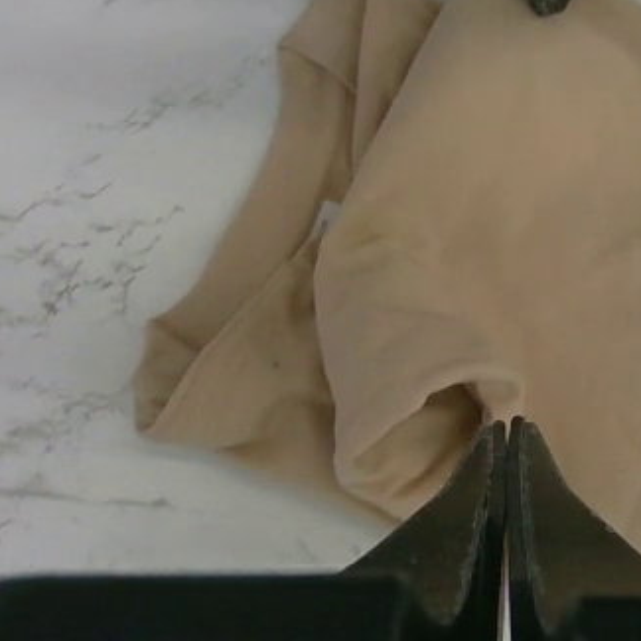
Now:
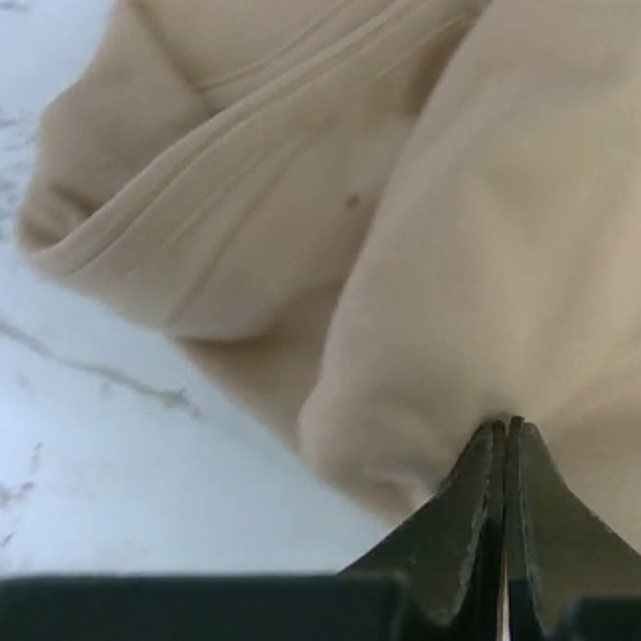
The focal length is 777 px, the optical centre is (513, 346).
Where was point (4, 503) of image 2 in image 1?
hidden
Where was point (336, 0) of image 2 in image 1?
[194, 286]
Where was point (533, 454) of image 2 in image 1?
on the gripper
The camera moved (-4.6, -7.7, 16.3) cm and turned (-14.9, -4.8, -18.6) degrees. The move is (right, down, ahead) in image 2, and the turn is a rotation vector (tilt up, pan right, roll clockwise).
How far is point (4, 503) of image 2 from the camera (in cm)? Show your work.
Same point in image 1: hidden, so can't triangulate
Depth by eye: about 17.9 cm
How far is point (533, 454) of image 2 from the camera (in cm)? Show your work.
Same point in image 1: it moves with the camera, so can't triangulate
Depth by eye: about 12.5 cm
